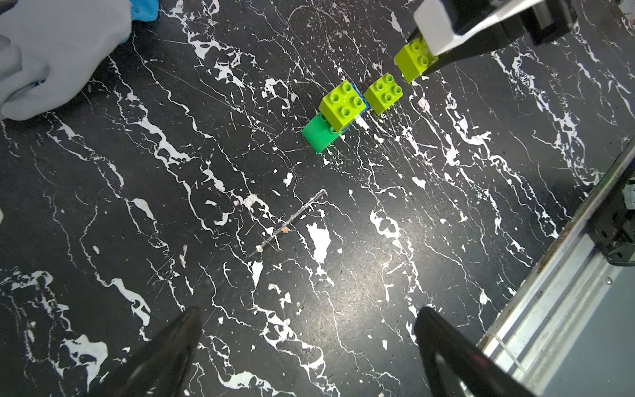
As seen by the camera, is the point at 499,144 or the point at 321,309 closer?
the point at 321,309

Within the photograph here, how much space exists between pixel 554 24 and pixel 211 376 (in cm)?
38.3

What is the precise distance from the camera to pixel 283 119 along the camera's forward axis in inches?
10.11

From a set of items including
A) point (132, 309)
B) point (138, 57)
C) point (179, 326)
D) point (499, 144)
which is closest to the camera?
point (179, 326)

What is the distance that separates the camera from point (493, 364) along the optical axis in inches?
2.56

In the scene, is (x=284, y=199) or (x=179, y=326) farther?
(x=284, y=199)

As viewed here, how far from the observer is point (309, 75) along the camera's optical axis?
0.27m

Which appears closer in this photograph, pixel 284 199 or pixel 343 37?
pixel 284 199

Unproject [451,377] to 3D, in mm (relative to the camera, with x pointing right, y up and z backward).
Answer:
(51, -62, -80)

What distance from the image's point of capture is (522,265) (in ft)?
0.96

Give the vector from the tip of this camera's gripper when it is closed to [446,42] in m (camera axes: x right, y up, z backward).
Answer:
(0.076, 0.131, -0.029)

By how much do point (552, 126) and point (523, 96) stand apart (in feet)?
0.20

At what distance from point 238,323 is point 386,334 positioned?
16.4 centimetres

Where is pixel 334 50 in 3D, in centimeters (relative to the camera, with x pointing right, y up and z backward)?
(3.0, 16.9, -27.7)

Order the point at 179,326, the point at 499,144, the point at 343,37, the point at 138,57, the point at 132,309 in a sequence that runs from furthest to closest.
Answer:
the point at 499,144 → the point at 343,37 → the point at 138,57 → the point at 132,309 → the point at 179,326

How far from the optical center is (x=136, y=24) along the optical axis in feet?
0.79

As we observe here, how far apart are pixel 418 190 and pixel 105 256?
0.34 metres

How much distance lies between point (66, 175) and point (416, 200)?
1.225 feet

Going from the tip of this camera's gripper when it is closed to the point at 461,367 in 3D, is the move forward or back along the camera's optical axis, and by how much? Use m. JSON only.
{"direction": "back", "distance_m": 0.026}

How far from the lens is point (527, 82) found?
0.33 metres

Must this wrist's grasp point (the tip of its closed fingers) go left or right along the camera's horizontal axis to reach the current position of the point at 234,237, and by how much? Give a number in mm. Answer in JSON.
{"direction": "left", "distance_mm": 81}

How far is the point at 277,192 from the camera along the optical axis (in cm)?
24.7

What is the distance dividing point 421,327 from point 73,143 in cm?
32.2

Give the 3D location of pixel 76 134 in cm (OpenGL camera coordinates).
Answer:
(-23.2, 5.6, -21.9)

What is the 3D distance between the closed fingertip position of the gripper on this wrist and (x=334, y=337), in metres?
0.18

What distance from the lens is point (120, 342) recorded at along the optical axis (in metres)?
0.21

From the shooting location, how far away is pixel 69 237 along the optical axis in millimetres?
210
